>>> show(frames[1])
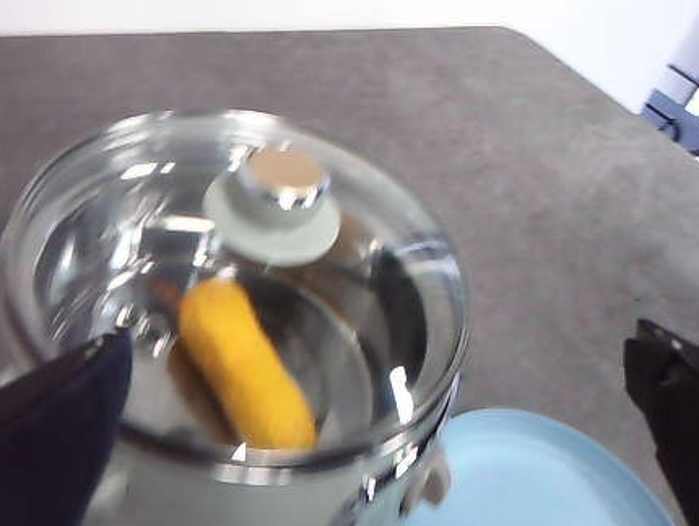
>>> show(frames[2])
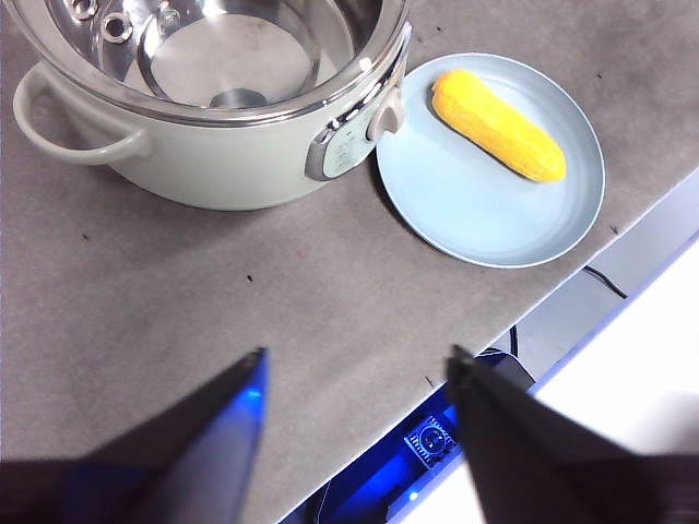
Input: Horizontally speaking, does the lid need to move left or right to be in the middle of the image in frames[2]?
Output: right
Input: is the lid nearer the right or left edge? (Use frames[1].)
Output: left
